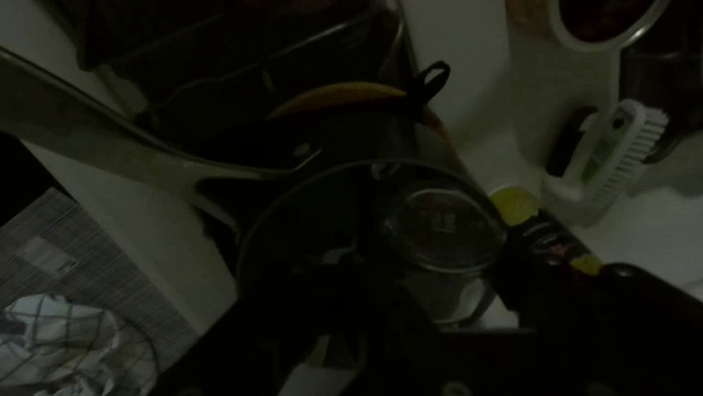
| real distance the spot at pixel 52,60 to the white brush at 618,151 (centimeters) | 45.3 |
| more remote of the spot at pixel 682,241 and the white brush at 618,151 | spot at pixel 682,241 |
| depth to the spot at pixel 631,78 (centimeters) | 34.8 |
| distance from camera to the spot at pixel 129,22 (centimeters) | 27.8 |
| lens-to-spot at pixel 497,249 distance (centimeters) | 15.0 |
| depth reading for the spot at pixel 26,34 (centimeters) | 27.3 |
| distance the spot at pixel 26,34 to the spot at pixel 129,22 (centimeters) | 6.8 |
